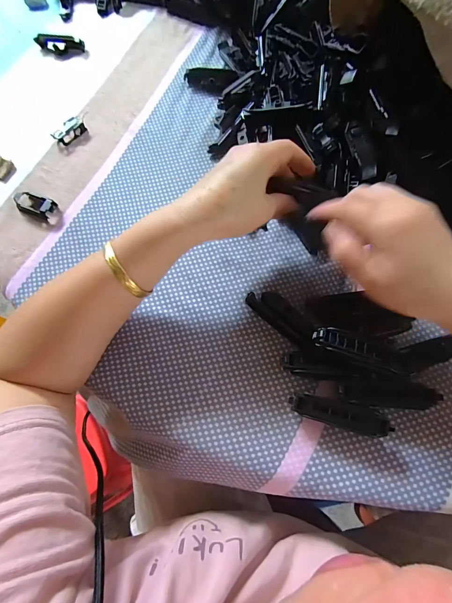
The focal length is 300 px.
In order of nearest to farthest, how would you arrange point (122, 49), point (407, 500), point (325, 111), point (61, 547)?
point (61, 547) < point (407, 500) < point (325, 111) < point (122, 49)

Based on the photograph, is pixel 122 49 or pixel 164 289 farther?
pixel 122 49

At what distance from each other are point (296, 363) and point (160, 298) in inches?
5.75

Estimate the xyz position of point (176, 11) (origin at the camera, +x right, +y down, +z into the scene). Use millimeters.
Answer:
(-73, -428, 449)

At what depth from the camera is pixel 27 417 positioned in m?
0.217

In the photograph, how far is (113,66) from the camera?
1.378 feet

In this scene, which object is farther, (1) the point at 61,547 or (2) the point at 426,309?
(2) the point at 426,309

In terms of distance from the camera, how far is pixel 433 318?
0.212 meters

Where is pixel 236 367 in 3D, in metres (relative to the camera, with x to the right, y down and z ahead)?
(0.010, 0.061, 0.282)

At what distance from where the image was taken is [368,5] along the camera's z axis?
0.338 meters

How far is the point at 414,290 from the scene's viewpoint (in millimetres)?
203

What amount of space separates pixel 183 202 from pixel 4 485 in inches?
8.29

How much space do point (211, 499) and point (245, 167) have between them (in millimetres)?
364

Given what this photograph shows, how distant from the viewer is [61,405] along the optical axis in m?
0.268

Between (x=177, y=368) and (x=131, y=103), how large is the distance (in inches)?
13.69

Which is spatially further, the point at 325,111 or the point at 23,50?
the point at 23,50

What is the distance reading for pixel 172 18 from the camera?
0.448 metres

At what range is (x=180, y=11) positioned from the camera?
448 mm

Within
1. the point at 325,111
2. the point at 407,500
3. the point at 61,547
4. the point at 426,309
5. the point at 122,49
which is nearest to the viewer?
the point at 61,547

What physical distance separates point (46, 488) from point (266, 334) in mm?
201

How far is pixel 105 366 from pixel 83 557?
0.144 metres

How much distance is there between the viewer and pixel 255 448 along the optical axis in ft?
0.855

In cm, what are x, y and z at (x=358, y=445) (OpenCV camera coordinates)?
(11.2, 12.2, 25.8)
